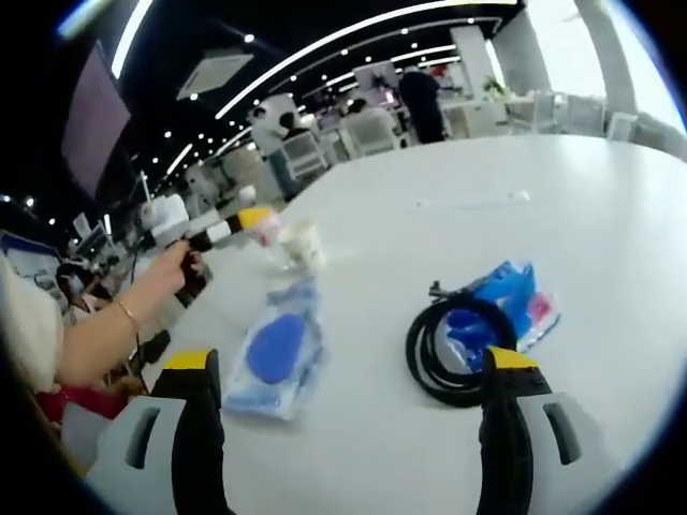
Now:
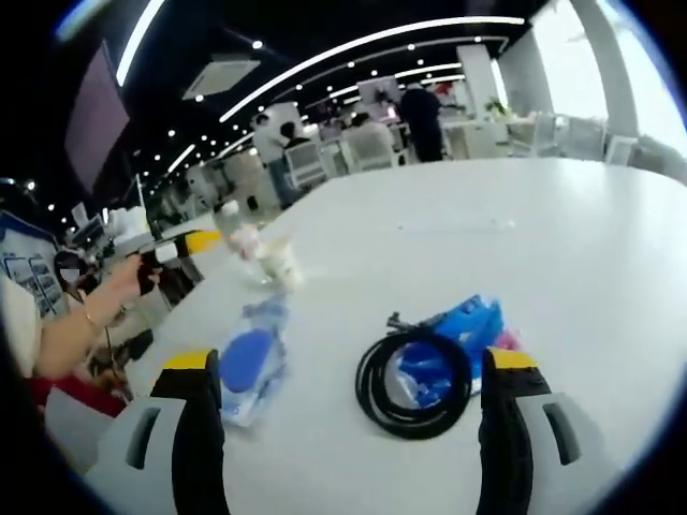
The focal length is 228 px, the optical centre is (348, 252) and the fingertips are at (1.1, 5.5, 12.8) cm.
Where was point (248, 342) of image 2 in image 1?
[277, 330]
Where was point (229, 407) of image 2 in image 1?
[268, 399]
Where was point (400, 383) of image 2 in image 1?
[452, 349]
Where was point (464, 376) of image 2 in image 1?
[510, 339]
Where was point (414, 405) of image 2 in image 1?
[467, 370]
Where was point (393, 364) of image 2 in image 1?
[441, 331]
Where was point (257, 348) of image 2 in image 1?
[288, 334]
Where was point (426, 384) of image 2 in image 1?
[473, 350]
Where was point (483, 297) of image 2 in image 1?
[513, 263]
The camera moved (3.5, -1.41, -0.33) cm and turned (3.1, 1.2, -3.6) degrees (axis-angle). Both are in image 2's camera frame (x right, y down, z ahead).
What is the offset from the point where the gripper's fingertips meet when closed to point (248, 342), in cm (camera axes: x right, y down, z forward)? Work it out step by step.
Same point in image 1: (277, 330)
Lens distortion: too large to triangulate
Depth ≈ 28.7 cm
Right of the camera ≈ -14.4 cm
Down from the camera ≈ 12.9 cm
Offset = (right, down, depth) − fingertips = (-14.4, 12.9, 28.7) − (1.1, 5.5, 12.8) = (-15.5, 7.4, 15.9) cm
Between the fingers? no
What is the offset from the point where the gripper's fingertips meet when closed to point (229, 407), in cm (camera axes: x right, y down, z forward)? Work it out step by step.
Same point in image 1: (268, 399)
Lens distortion: too large to triangulate
Depth ≈ 18.2 cm
Right of the camera ≈ -13.1 cm
Down from the camera ≈ 17.0 cm
Offset = (right, down, depth) − fingertips = (-13.1, 17.0, 18.2) − (1.1, 5.5, 12.8) = (-14.2, 11.5, 5.4) cm
Between the fingers? no
